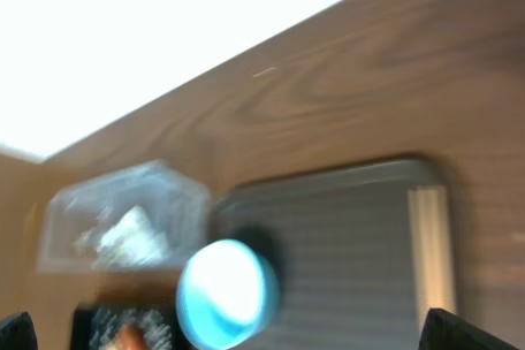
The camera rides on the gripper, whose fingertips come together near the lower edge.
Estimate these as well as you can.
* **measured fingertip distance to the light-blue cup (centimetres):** 38.3
